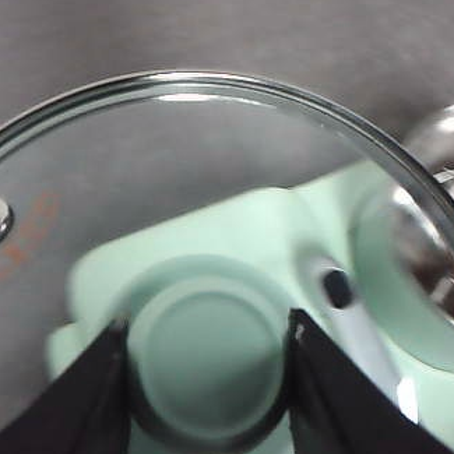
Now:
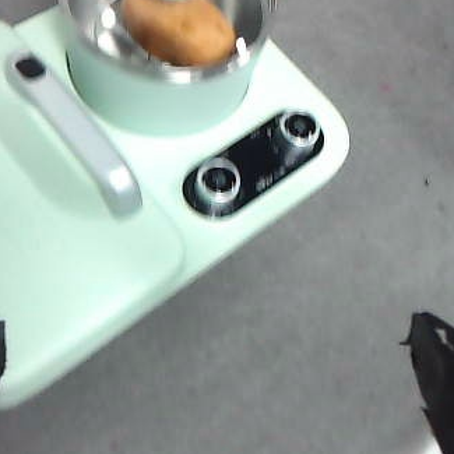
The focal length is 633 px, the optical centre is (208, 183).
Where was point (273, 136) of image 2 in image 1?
out of view
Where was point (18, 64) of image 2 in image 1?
[324, 280]
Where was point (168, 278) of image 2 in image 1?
out of view
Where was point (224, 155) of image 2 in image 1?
out of view
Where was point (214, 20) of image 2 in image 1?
out of view
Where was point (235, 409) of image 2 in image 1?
out of view
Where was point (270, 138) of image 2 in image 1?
out of view
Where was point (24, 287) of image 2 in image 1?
out of view
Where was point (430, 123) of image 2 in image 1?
out of view
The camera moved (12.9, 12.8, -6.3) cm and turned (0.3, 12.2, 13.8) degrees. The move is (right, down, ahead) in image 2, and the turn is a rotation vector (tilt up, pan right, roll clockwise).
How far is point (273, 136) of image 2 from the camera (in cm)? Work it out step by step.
Match in image 1: out of view, so can't triangulate
Depth ≈ 51.2 cm
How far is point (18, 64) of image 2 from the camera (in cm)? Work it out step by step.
Match in image 1: (324, 280)
Lens distortion: small
With the camera's turn undone = (324, 280) rotated by (-0.3, -12.2, -13.8) degrees = (209, 268)
Shift in y = 268 - 64 = 204 px
Pixels from centre = 268 - 183 = 85 px
Depth = (focal length * move down - pixels from centre * move ahead) / shift = (633 * 12.8 - 85 * (-6.3)) / 204 = (8102.4 - (-535.5)) / 204 = 8637.9 / 204 = 42.3 cm
